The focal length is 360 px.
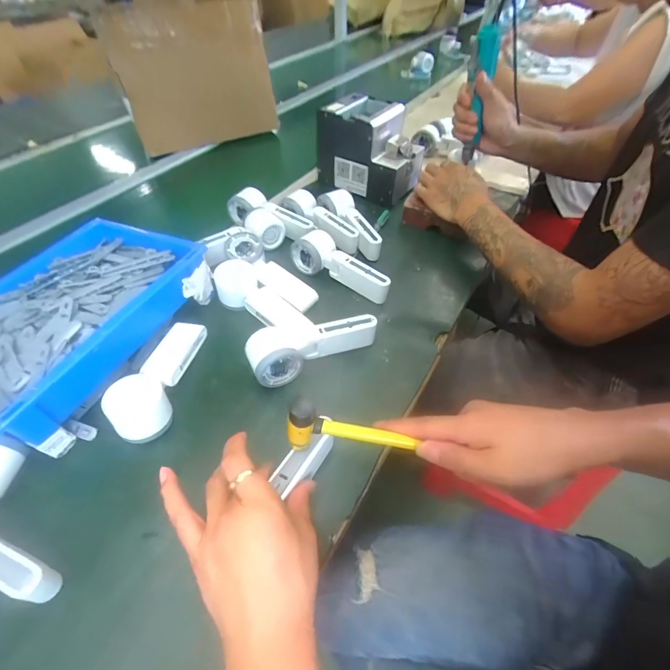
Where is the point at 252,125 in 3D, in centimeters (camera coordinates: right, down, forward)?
(-25.5, -64.9, 113.2)

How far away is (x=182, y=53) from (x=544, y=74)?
1.32 meters

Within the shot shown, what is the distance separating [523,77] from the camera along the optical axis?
1431 millimetres

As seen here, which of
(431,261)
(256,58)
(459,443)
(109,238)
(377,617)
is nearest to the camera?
(459,443)

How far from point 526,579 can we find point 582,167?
0.73 m

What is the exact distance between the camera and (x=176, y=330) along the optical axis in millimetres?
487

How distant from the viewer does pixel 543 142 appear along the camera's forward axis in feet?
2.22

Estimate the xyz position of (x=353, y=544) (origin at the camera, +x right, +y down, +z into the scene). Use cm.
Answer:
(2.2, 25.4, 44.3)

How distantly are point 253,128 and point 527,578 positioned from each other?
126.3 cm

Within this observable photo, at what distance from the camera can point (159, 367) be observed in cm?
43.2

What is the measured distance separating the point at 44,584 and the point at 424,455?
0.34m

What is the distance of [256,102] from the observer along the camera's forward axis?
1035mm

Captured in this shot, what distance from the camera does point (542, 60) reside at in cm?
146.6

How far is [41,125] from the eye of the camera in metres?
0.97

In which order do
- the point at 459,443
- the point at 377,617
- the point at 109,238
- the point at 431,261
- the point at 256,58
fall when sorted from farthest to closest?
1. the point at 256,58
2. the point at 431,261
3. the point at 109,238
4. the point at 377,617
5. the point at 459,443

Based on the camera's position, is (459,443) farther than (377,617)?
No

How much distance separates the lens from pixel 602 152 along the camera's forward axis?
0.69m

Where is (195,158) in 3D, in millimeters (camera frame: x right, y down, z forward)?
(-363, -461, 951)

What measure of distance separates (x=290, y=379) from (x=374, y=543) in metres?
0.22

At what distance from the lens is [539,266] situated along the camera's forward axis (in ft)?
1.61

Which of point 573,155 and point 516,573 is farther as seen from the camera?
point 573,155

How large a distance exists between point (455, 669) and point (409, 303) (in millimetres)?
427
